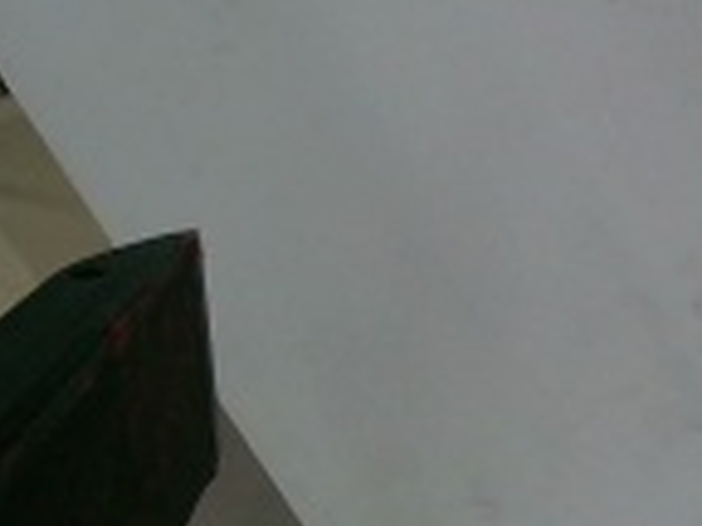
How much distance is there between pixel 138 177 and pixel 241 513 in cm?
79.8

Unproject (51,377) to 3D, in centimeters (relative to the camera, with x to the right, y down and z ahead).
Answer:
(-2.0, 0.8, 7.8)

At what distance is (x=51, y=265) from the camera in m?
0.41

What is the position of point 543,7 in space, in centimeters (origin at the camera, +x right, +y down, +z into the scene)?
(5.1, -6.8, 27.5)

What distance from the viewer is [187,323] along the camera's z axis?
97 millimetres

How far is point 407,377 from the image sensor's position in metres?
0.30

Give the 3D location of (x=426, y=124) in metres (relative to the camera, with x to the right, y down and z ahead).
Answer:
(0.021, -0.038, 0.289)

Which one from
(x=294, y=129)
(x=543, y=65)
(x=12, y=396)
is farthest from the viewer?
(x=294, y=129)

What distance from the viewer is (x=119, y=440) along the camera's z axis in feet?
0.28

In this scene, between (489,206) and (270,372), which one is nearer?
(489,206)

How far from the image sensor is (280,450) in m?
0.32

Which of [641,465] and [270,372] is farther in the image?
[270,372]

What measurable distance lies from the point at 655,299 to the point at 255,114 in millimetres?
121

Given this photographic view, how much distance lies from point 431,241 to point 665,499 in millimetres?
98

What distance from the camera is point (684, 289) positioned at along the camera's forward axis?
0.28 metres

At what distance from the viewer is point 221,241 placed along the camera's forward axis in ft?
1.01

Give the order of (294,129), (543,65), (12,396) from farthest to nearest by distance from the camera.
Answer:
(294,129) > (543,65) > (12,396)

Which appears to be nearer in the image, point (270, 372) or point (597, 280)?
point (597, 280)

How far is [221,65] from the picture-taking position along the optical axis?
30.1cm

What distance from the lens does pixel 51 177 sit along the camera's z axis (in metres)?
0.41

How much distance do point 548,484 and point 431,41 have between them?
12.8 centimetres

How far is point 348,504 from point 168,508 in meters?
0.22

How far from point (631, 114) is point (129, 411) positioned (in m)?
0.21
